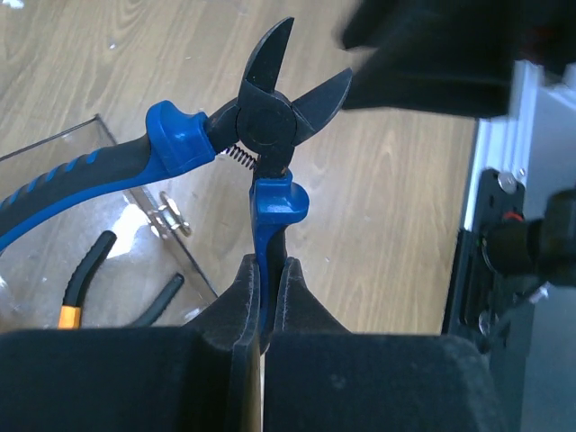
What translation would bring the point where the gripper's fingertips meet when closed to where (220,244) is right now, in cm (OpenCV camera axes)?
(-5.6, 0.3, 16.4)

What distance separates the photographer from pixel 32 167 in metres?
0.270

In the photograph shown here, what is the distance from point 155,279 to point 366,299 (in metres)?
0.204

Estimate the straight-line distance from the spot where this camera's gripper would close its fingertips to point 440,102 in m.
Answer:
0.104

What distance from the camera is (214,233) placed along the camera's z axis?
31.3 cm

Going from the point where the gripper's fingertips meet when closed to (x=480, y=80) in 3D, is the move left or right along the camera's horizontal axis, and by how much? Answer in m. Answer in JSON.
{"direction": "right", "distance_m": 0.081}

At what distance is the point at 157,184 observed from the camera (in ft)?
0.990

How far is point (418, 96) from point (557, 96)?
0.510 meters

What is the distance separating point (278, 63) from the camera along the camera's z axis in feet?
0.321

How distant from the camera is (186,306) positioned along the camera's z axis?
29.6 cm

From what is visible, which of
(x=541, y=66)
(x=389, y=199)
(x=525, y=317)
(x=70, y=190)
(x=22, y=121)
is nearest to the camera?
(x=70, y=190)

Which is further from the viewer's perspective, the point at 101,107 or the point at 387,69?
the point at 101,107

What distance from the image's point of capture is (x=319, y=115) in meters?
0.104

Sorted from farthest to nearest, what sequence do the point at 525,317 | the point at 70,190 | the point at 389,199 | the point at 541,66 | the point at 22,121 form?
the point at 525,317
the point at 389,199
the point at 22,121
the point at 541,66
the point at 70,190

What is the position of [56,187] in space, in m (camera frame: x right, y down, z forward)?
(-0.071, -0.010, 0.105)

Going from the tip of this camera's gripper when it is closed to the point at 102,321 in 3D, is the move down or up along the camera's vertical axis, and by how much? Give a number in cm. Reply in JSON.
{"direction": "down", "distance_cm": 6.0}

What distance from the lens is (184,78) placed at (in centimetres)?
32.3

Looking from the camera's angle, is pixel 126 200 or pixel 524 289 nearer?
pixel 126 200

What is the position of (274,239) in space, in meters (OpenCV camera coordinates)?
(-0.005, 0.007, 0.120)

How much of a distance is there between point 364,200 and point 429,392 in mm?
353

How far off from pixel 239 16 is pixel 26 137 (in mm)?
225

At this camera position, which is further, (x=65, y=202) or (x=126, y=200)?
(x=126, y=200)

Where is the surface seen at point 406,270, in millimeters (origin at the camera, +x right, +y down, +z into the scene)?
(126, 54, 382)

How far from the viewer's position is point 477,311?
0.400 meters

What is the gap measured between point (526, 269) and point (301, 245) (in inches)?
9.66

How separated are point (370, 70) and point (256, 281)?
0.339 feet

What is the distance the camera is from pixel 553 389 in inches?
17.14
